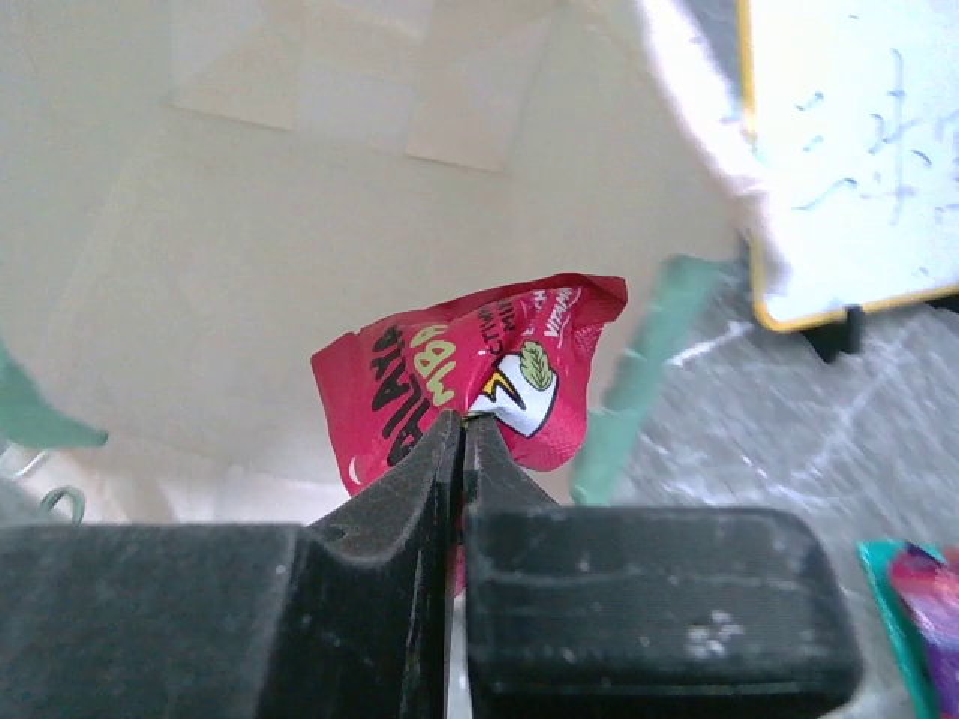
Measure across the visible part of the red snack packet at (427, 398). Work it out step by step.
Real size ~ 7.8 cm
Endpoints: (327, 420), (591, 364)
Size in the image = sqrt((591 - 327)**2 + (420 - 364)**2) = 270 px
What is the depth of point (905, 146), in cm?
38.7
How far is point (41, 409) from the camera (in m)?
0.236
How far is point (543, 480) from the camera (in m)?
0.289
